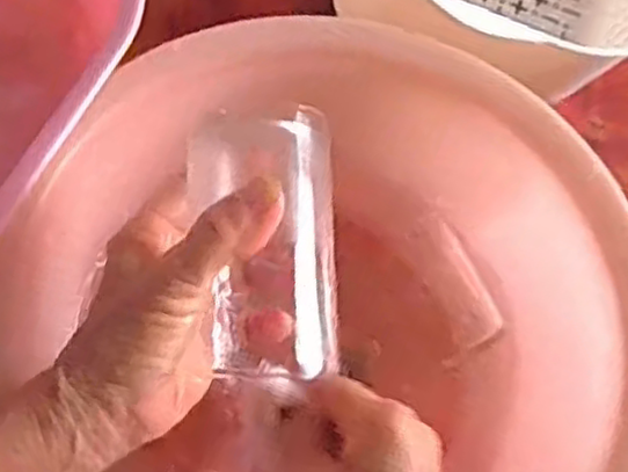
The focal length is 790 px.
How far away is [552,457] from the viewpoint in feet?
1.406

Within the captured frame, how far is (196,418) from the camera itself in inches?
17.10

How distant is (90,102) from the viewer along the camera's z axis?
1.308ft

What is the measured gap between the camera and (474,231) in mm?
506

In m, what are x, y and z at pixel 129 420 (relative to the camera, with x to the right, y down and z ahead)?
(-0.073, 0.073, 0.301)

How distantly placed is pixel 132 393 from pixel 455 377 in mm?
236

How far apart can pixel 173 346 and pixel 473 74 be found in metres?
0.238

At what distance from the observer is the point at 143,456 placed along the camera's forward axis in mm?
413

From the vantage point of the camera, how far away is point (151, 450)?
41.5cm

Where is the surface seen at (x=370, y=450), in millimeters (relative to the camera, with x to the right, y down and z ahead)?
(22, 88, 321)

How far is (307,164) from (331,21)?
0.491 ft

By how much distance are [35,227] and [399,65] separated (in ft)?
0.720

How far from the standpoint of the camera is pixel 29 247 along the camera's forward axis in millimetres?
376

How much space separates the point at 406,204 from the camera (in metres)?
0.525

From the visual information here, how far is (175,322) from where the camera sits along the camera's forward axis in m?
0.297

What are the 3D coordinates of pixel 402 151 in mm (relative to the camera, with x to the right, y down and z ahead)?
(53, -51, 526)

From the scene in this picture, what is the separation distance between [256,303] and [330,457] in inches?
3.05

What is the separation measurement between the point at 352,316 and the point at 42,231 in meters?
0.196
